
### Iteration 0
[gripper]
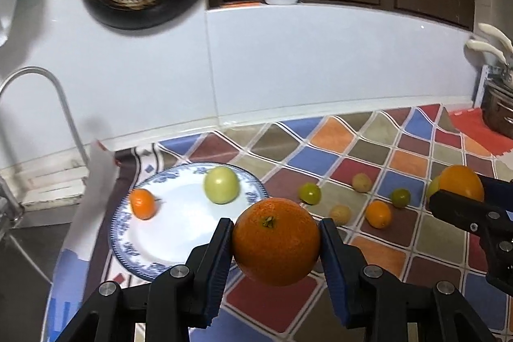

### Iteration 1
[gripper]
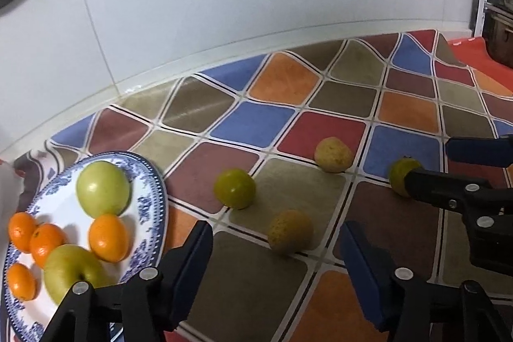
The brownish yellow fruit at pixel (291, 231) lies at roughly 14cm from the camera.
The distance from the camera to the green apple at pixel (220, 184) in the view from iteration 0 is 31cm.
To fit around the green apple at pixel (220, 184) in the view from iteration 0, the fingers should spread 5cm.
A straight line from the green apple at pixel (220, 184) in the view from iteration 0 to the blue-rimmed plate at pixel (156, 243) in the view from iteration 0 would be 11cm long.
